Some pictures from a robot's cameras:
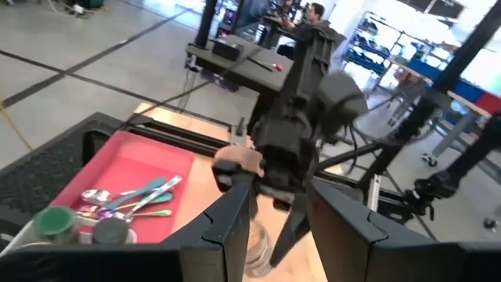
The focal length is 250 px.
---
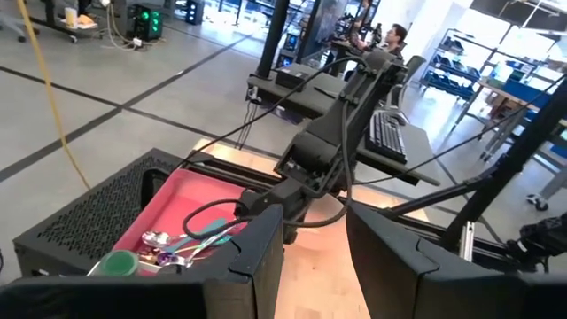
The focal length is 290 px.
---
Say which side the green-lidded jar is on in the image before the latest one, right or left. left
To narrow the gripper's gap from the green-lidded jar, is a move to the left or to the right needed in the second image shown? left
